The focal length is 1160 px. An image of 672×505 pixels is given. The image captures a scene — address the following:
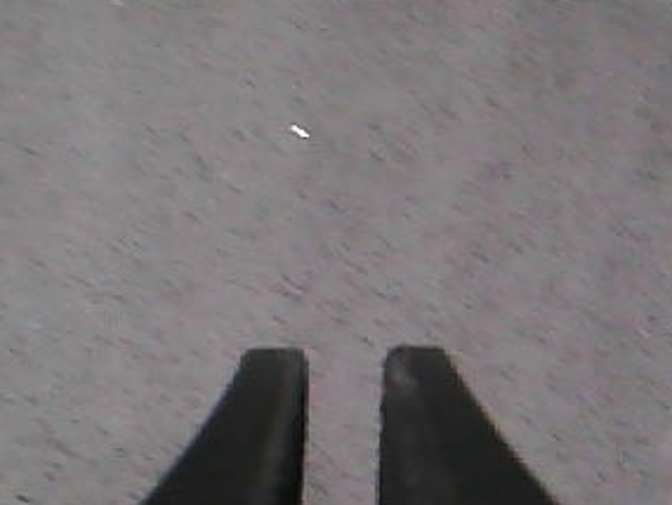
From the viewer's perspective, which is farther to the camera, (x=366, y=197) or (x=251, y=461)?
(x=366, y=197)

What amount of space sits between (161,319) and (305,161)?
0.118m

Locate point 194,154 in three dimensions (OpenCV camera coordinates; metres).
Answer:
(-0.070, -0.049, 0.583)

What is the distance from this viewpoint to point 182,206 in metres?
0.560

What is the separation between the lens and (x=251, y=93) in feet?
2.021

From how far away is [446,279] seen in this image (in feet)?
1.775

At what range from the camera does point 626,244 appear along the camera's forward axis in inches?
22.17

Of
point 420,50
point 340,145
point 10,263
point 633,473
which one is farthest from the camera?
point 420,50

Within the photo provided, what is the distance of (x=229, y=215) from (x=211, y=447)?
18.26 inches

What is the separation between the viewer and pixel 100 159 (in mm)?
577

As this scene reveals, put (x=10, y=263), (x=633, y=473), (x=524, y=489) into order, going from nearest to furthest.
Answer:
1. (x=524, y=489)
2. (x=633, y=473)
3. (x=10, y=263)

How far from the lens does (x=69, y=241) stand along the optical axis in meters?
0.543

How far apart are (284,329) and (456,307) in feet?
0.258

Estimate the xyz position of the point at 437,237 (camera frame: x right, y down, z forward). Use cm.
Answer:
(4.8, -0.7, 55.7)

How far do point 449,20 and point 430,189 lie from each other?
138 mm

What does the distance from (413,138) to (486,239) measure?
75 mm

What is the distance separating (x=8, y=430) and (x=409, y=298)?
0.179 m

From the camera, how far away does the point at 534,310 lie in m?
0.534

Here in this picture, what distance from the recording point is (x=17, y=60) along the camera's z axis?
2.043 feet

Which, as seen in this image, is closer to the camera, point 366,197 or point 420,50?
point 366,197

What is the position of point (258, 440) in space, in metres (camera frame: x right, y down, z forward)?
(-0.006, 0.015, 0.098)

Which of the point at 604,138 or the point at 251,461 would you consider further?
the point at 604,138

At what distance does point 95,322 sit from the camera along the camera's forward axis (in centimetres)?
51.3
